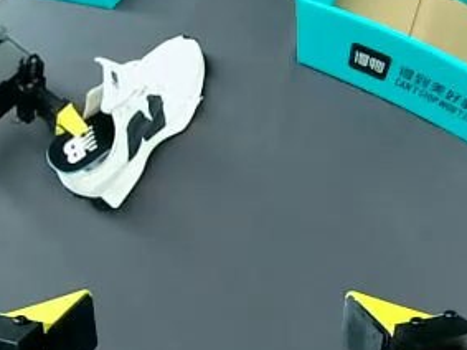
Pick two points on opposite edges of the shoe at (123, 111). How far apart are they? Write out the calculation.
Actual size ≈ 13.4 cm
Edge pixels: (89, 93), (171, 136)
Size in pixels = √((171 − 89)² + (136 − 93)²) = 93 px
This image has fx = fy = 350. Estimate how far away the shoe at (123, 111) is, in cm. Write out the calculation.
Depth = focal length × actual size ÷ size in pixels = 350 × 13.4 ÷ 93 = 50.4 cm
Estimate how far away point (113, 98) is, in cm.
40.7
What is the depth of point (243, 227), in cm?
45.5
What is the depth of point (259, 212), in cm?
45.7
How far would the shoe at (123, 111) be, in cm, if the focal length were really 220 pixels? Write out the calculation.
Depth = focal length × actual size ÷ size in pixels = 220 × 13.4 ÷ 93 = 31.7 cm
